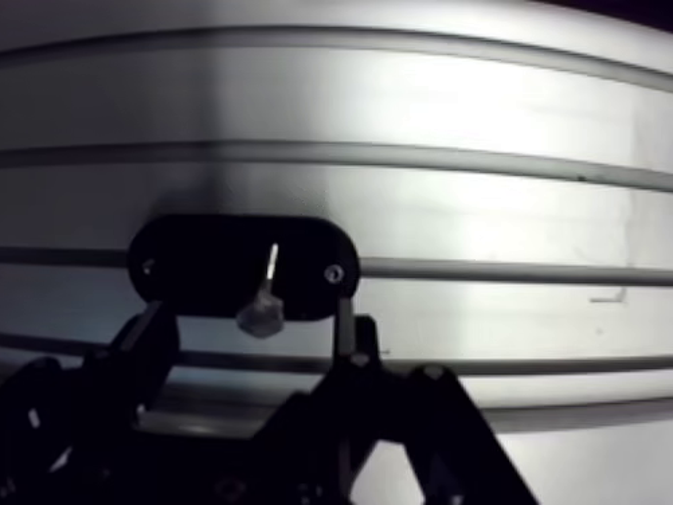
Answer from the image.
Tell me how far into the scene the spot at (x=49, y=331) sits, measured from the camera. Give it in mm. 239 mm
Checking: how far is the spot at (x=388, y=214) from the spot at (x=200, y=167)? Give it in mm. 84 mm
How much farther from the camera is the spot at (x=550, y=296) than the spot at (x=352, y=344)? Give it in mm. 86 mm
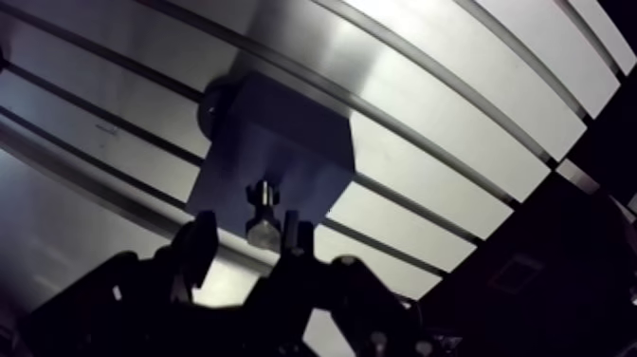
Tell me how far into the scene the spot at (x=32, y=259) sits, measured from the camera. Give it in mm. 340 mm
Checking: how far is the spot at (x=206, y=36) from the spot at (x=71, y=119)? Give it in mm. 143 mm
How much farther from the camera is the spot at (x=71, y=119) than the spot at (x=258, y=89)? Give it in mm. 42 mm
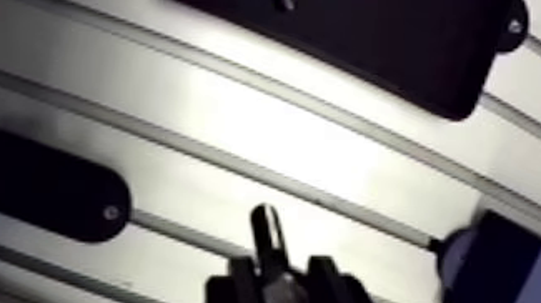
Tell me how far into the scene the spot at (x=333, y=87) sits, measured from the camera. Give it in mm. 375 mm
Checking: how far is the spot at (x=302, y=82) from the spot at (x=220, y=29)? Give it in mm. 56 mm
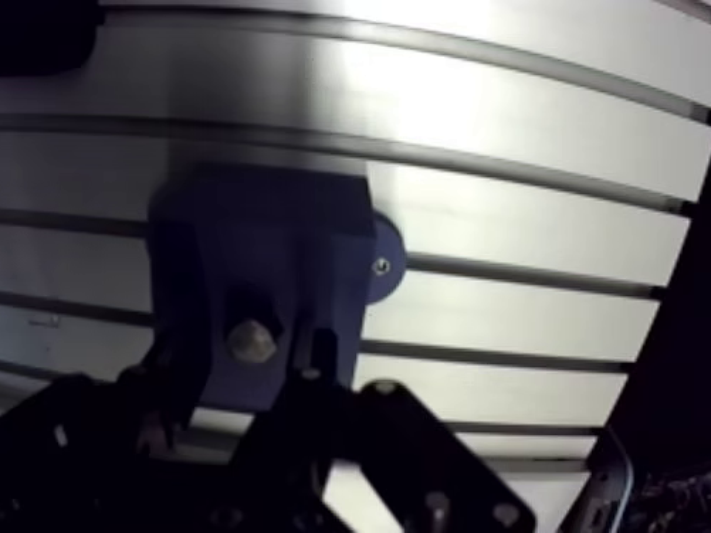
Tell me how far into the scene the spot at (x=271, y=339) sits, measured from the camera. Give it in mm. 178 mm
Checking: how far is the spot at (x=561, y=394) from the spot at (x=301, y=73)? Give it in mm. 222 mm
